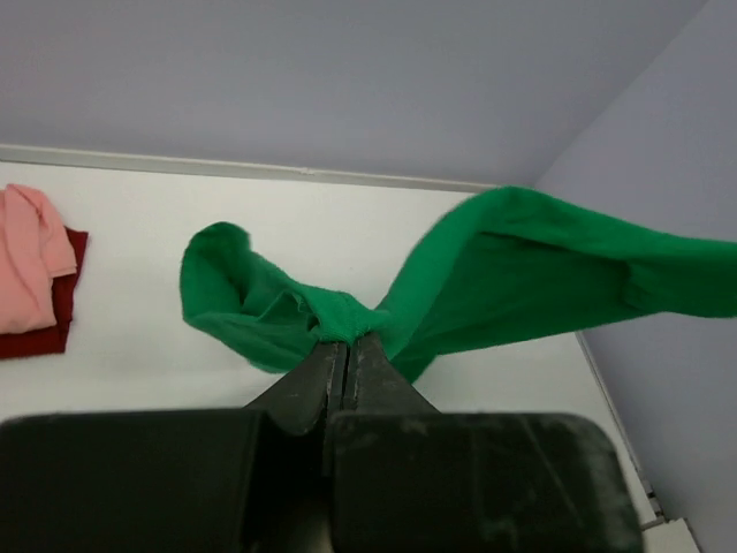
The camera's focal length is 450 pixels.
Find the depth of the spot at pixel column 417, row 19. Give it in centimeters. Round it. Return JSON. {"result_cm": 65}
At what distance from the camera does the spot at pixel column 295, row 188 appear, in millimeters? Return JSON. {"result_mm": 843}
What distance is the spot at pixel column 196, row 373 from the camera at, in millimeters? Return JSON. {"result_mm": 616}
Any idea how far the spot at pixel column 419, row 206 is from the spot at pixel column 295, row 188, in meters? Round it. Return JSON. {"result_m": 0.26}
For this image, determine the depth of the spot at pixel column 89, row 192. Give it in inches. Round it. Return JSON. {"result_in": 27}
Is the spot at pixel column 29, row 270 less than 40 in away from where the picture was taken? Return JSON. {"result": true}
